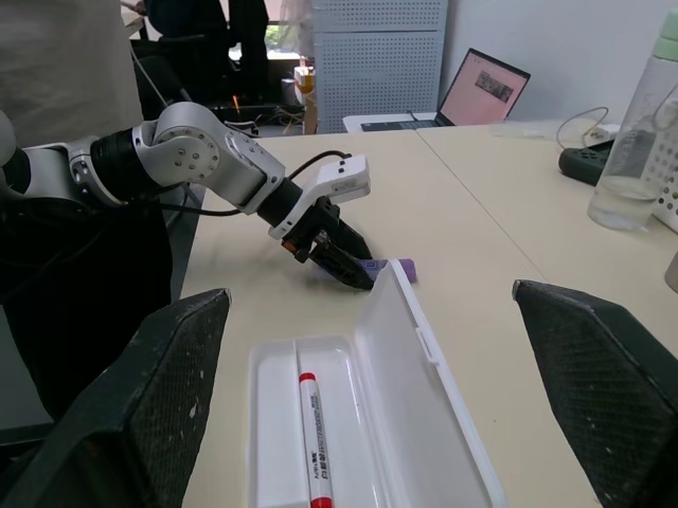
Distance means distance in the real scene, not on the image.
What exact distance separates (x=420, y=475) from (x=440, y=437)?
0.042 meters

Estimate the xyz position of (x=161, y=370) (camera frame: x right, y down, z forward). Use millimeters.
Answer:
(-27, 18, 65)

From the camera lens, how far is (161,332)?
7.3 cm

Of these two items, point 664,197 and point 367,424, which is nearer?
point 367,424

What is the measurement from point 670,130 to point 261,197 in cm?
45.1

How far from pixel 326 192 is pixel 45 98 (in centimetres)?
37.9

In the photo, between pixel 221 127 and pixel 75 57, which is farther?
pixel 75 57

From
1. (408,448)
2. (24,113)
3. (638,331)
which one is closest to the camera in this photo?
(638,331)

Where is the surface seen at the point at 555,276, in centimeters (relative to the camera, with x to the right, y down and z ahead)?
(24.1, 2.3, 45.0)

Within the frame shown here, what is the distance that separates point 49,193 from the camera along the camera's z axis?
345 millimetres

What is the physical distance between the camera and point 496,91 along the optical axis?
101.6cm

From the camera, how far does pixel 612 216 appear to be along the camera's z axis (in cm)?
51.9

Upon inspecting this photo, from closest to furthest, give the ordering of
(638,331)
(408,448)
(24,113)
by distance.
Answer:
(638,331) < (408,448) < (24,113)

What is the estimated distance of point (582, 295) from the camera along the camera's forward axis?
8.4 cm

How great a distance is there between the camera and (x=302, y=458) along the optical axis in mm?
283

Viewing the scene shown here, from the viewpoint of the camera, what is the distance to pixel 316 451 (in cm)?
27.6

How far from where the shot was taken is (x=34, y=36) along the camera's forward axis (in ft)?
1.486

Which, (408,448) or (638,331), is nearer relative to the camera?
(638,331)

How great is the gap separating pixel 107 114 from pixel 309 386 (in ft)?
1.600

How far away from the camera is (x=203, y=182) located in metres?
0.371

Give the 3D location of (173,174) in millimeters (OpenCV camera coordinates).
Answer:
(-136, -70, 354)

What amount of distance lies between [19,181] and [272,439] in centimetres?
28.4
